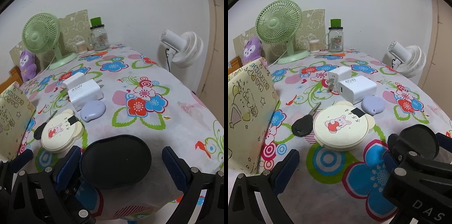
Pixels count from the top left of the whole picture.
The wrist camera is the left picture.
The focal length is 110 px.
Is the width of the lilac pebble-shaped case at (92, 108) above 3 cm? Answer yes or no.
Yes
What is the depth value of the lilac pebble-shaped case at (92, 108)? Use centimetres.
16.3
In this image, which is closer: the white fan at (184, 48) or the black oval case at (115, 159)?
black oval case
